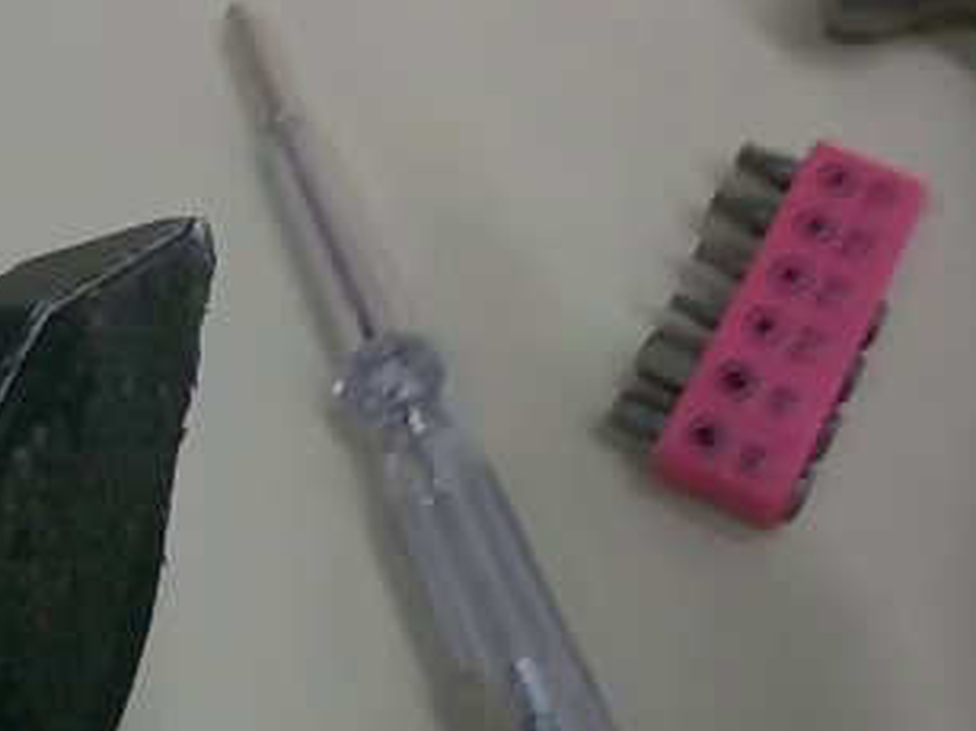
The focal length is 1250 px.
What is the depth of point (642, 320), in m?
0.170
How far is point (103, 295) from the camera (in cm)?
7.8
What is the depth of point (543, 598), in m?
0.148
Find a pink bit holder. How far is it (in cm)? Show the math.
Location: (776, 336)
Endpoints: (689, 496), (846, 150)
Apparent size = √((846 - 689)² + (496 - 150)²) = 380 px
Actual size ≈ 5.0 cm
Distance = focal length × actual size / apparent size = 1250 × 5.0 / 380 = 16.4 cm
